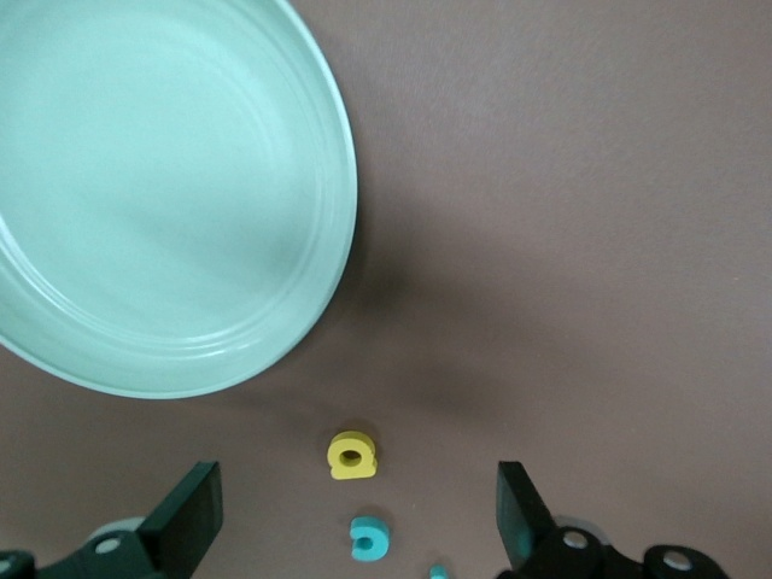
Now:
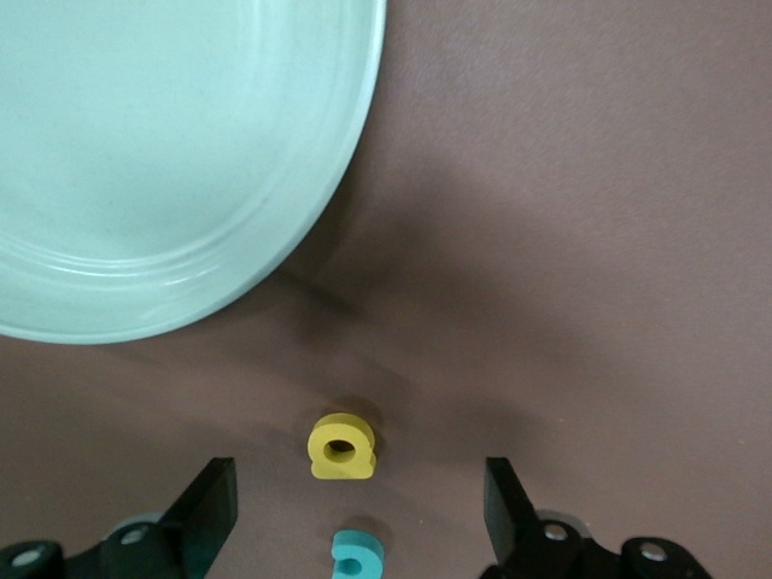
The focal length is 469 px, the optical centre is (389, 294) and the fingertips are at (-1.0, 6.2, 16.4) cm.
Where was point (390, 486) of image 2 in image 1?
[389, 481]
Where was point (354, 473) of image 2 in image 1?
[361, 473]
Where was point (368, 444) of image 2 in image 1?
[370, 452]
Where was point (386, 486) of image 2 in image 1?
[386, 481]
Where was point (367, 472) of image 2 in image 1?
[371, 472]
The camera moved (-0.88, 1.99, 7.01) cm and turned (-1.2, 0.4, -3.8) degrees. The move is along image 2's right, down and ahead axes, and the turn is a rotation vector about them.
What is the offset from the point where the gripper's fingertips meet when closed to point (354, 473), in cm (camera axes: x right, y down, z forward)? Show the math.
In image 1: (361, 473)
Lens distortion: small
Without the rotation = (361, 473) rotated by (1.2, -0.4, 3.8) degrees = (347, 460)
Disparity in y = 460 - 473 = -13 px
Pixels from centre = 460 - 294 = 166 px
Depth = (focal length * move down - pixels from centre * move ahead) / disparity = (469 * 1.99 - 166 * 7.01) / (-13) = (933.31 - 1163.66) / (-13) = -230.35 / (-13) = 17.7 cm
Right of the camera = (x - centre x) * depth / focal length = (354 - 389) * 17.7 / 469 = -1.3 cm
Down from the camera = (y - centre y) * depth / focal length = (473 - 294) * 17.7 / 469 = 6.8 cm
From the fingertips = (right, down, depth) - fingertips = (-1.3, 6.8, 17.7) - (-1.0, 6.2, 16.4) = (-0.3, 0.6, 1.3) cm
Between the fingers? maybe
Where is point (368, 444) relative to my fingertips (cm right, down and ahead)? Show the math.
In image 1: (370, 452)
Lens distortion: small, but the shift is too small to rely on once the turn is undone
Depth ~ 17.4 cm
Right of the camera = (x - centre x) * depth / focal length = (368 - 389) * 17.4 / 469 = -0.8 cm
Down from the camera = (y - centre y) * depth / focal length = (444 - 294) * 17.4 / 469 = 5.6 cm
From the fingertips = (right, down, depth) - fingertips = (-0.8, 5.6, 17.4) - (-1.0, 6.2, 16.4) = (0.2, -0.6, 1.0) cm
Between the fingers? maybe
